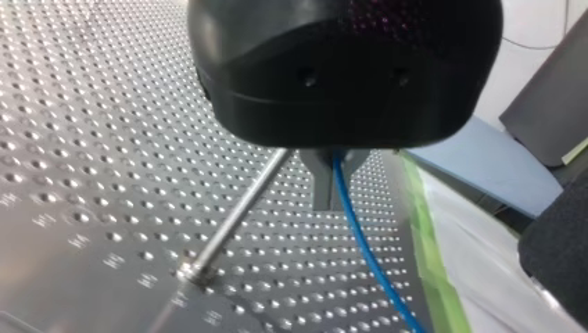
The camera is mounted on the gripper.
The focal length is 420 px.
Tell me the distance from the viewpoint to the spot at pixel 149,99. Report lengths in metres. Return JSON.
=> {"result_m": 0.384}
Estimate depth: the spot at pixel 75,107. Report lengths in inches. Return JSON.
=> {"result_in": 12.1}
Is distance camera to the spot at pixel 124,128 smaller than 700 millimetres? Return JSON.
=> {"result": true}
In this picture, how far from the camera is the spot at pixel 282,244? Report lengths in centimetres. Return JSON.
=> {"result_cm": 31.8}
